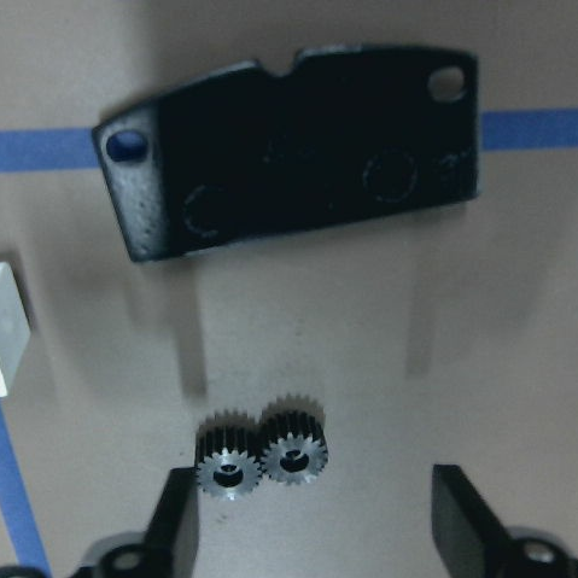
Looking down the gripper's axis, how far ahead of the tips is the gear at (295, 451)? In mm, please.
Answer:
17 mm
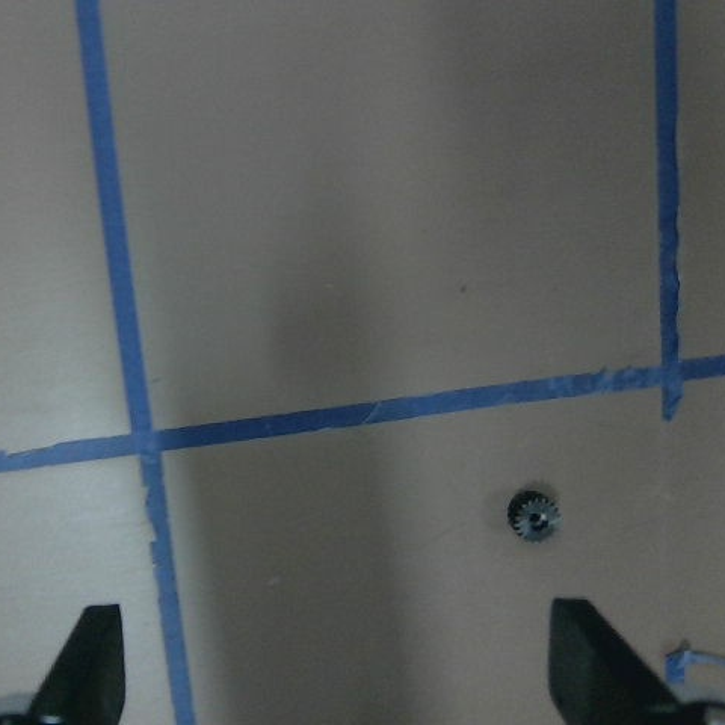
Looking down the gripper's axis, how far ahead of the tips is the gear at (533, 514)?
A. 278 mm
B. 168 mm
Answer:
B.
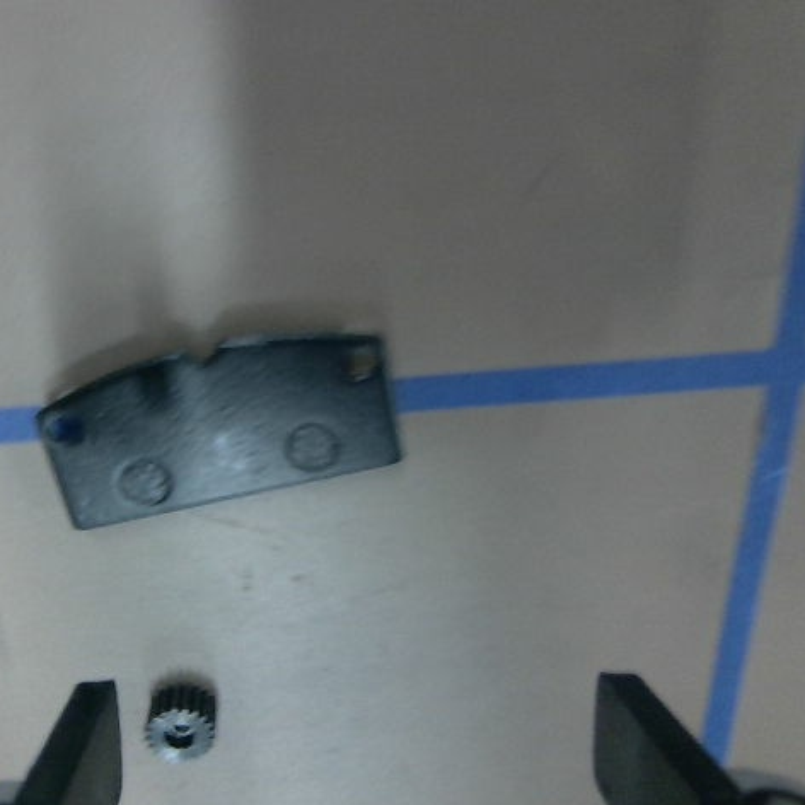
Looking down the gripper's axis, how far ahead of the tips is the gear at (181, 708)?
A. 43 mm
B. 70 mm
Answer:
B.
